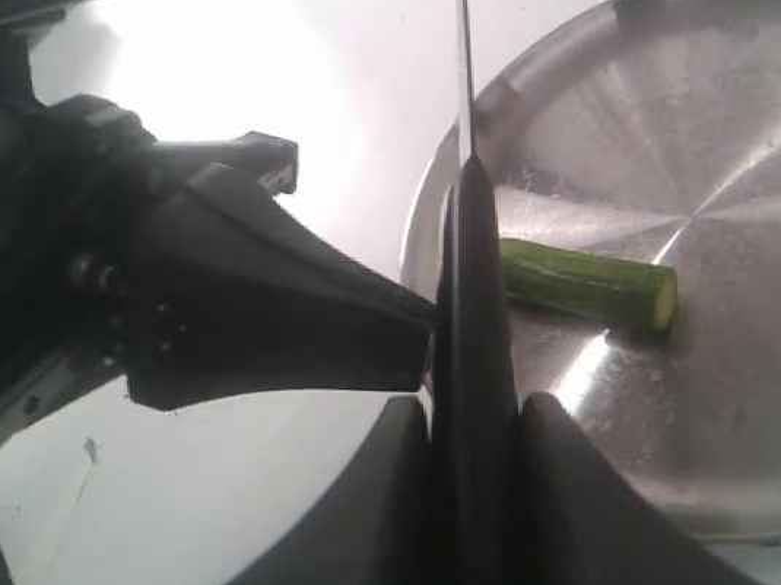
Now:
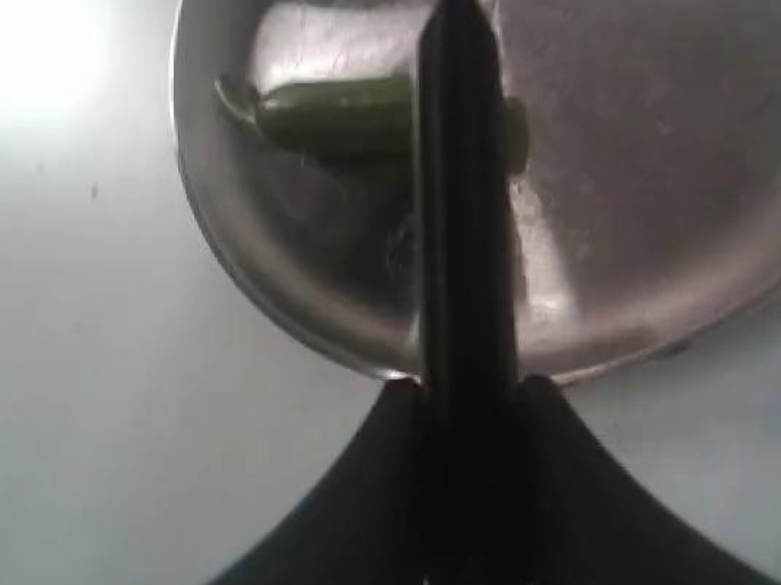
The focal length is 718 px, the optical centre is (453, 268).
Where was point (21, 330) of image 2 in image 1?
hidden
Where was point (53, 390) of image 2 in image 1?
[240, 420]
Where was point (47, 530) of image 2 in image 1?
[202, 535]
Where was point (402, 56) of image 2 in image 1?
[601, 240]
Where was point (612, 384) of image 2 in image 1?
[732, 542]
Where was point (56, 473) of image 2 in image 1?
[223, 489]
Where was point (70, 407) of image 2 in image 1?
[251, 438]
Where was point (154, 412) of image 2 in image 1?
[322, 460]
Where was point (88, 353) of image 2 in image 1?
[278, 398]
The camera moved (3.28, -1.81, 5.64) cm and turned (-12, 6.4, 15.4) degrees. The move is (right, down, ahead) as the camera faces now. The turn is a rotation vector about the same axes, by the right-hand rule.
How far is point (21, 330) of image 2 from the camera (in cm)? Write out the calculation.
In image 1: hidden, so can't triangulate
Estimated depth ≈ 31.0 cm
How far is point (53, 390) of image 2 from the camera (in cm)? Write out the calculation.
In image 1: (240, 420)
Lens distortion: small
With the camera's turn undone = (240, 420) rotated by (12, -6.4, -15.4) degrees = (187, 334)
Shift in x = 187 - 53 = 134 px
Pixels from centre = 187 - 453 = -266 px
Depth = (focal length * move right - pixels from centre * move ahead) / shift = (718 * 3.28 - (-266) * 5.64) / 134 = (2355.04 - (-1500.24)) / 134 = 3855.28 / 134 = 28.8 cm
